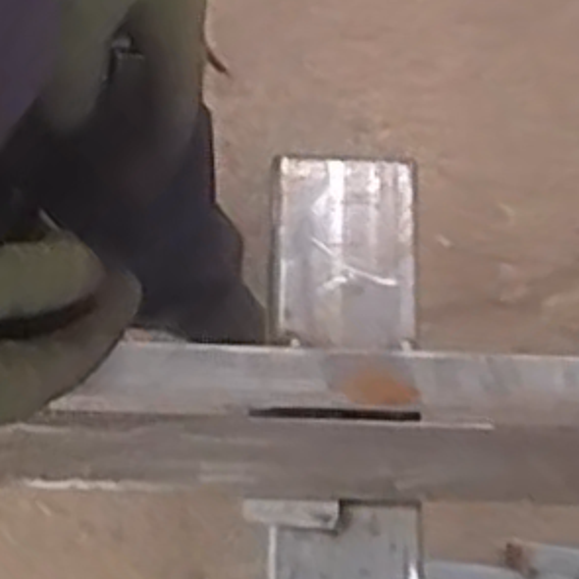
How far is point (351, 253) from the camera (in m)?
0.616
